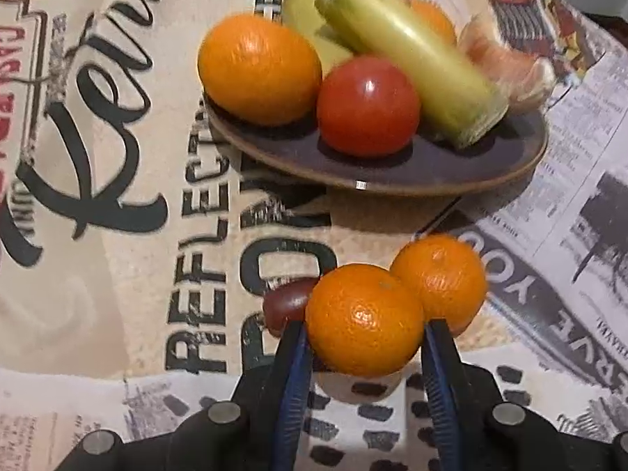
If the photo is cropped starting at the upper edge, would the dark red grape seen at [287, 302] be removed before the long yellow-green fruit seen at [411, 57]? Return JSON. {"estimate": "no"}
Which direction should the dark red grape seen at [287, 302] be nudged, right or left, to bring it sideways toward the long yellow-green fruit seen at [411, 57] in the picture? Return JSON. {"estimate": "right"}
Which side of the long yellow-green fruit seen at [411, 57] needs a block so the dark red grape seen at [287, 302] can't slide sideways into it, left or right, from the camera's view? Return JSON. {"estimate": "left"}
